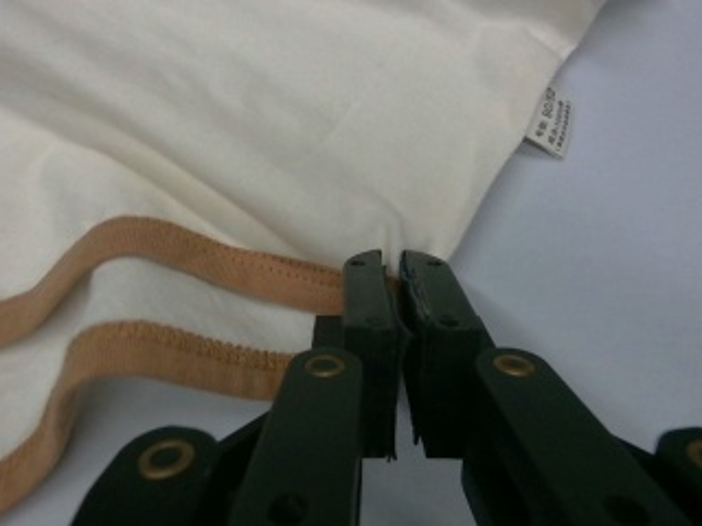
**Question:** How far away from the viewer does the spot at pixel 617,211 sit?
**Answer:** 5.1 inches

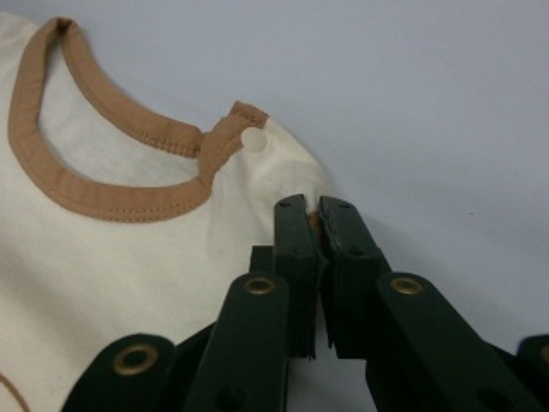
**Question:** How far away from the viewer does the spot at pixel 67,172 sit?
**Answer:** 5.2 inches

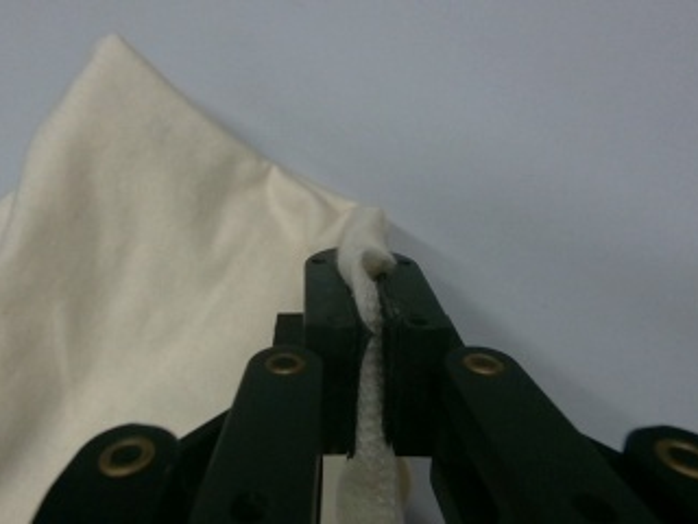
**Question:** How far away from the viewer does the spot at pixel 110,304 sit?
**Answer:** 4.3 inches

